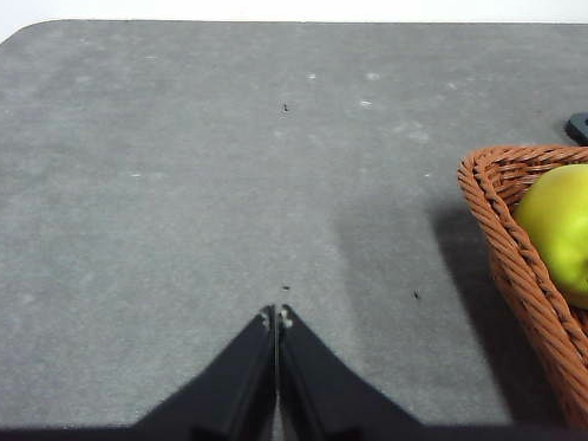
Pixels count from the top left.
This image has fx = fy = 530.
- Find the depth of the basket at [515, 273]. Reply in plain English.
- In this image, the depth of the basket at [515, 273] is roughly 23.1 centimeters.
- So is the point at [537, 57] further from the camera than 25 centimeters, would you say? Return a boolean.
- true
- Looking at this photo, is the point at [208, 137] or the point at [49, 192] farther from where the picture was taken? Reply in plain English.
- Ranking the point at [208, 137] and the point at [49, 192] by depth, the farther comes out as the point at [208, 137].
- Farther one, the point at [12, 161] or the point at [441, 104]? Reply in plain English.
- Ranking the point at [12, 161] and the point at [441, 104] by depth, the farther comes out as the point at [441, 104].
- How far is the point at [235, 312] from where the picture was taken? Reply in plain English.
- The point at [235, 312] lies at roughly 29.0 centimeters from the camera.
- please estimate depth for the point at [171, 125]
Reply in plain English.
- Looking through the camera, the point at [171, 125] is about 47.0 centimeters away.
